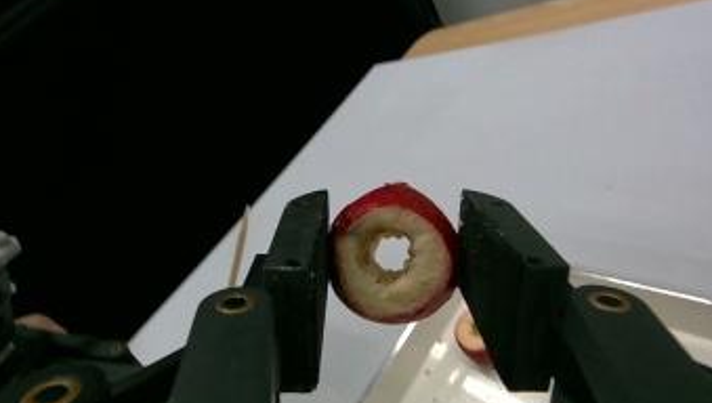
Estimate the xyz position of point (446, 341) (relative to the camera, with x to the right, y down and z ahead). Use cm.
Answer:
(4.9, 7.5, 24.6)

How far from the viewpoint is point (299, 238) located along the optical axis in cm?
8.1

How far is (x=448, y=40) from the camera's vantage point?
556 millimetres

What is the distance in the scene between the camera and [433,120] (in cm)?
42.4

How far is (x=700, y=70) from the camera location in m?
0.270

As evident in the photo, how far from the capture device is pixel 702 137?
238 millimetres

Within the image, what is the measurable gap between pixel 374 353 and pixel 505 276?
8.38 inches

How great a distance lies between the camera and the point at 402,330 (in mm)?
274

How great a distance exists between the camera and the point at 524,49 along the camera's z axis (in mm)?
412

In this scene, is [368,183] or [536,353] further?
[368,183]

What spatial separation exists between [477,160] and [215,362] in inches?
12.21

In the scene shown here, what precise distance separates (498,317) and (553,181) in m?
0.227

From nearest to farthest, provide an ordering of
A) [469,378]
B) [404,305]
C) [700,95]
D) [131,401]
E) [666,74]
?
[131,401] → [404,305] → [469,378] → [700,95] → [666,74]

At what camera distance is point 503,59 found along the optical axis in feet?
1.388

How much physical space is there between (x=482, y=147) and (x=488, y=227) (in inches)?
11.00

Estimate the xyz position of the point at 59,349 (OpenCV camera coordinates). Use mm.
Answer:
(-136, 68, 209)

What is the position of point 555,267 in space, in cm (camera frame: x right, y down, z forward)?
(3.0, 1.0, 6.9)

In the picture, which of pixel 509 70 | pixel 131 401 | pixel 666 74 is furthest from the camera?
pixel 509 70

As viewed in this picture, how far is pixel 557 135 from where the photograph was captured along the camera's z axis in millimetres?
307

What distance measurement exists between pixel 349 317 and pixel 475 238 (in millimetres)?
233

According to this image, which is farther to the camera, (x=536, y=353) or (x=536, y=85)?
(x=536, y=85)
